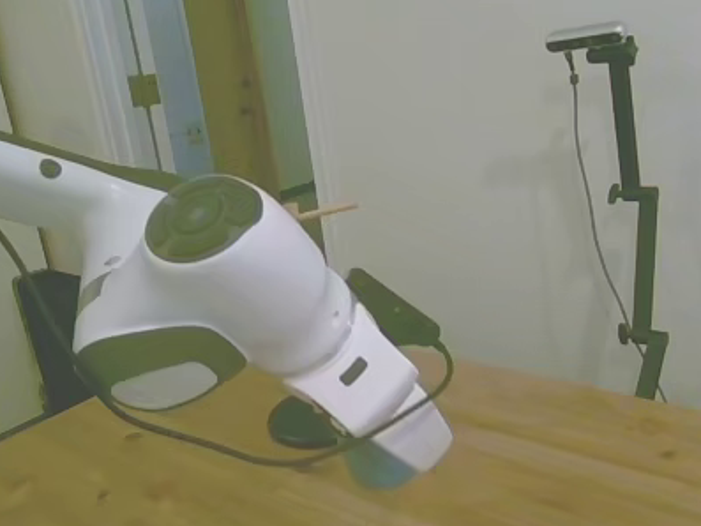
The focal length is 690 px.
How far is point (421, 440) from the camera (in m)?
0.495
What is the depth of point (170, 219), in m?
0.413
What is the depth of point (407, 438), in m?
0.487
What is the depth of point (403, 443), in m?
0.487
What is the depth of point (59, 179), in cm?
47.2
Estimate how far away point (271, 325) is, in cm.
43.3
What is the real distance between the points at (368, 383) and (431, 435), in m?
0.067
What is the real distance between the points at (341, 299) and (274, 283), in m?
0.077
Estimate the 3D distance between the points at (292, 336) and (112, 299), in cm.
11.6
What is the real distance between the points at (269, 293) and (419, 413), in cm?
15.0
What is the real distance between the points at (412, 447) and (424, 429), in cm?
1.5
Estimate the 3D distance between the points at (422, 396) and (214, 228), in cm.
19.5
